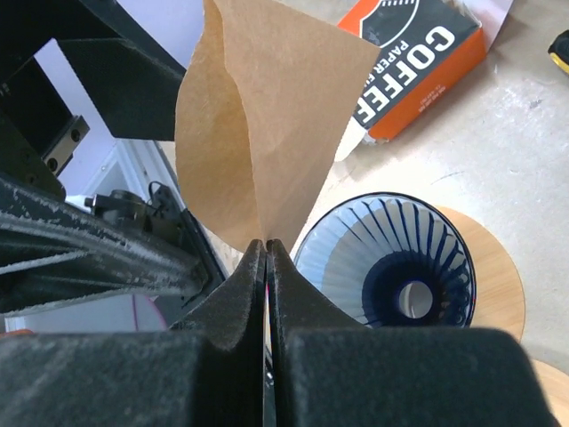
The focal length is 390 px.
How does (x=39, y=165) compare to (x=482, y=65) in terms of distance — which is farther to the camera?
(x=482, y=65)

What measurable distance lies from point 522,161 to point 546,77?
0.078 metres

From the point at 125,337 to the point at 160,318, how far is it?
1.885 feet

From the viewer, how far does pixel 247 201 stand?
14.4cm

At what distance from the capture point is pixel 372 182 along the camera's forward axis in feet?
1.405

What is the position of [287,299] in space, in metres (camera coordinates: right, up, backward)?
(0.001, -0.021, -0.093)

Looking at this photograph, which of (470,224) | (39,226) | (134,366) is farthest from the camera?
(470,224)

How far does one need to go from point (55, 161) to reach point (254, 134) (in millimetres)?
103

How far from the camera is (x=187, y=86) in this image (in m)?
0.130

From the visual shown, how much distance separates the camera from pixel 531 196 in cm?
34.1

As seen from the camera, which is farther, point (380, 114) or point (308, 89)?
point (380, 114)

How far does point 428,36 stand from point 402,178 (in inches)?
5.40

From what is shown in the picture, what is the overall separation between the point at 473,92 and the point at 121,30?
13.79 inches

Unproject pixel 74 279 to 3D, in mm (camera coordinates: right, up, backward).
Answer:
(-75, -24, -133)

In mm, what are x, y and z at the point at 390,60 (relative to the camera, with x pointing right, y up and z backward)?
(105, 151, -388)

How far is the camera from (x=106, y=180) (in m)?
0.740

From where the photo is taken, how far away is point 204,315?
0.279 ft

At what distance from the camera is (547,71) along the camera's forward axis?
35.5 centimetres

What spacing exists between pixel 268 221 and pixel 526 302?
286 mm

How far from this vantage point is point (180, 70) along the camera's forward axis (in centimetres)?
15.2

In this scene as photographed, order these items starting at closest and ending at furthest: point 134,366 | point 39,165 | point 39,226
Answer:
point 134,366 → point 39,226 → point 39,165

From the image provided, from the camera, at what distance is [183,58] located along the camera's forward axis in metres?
0.676

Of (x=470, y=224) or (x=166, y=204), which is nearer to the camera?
(x=470, y=224)
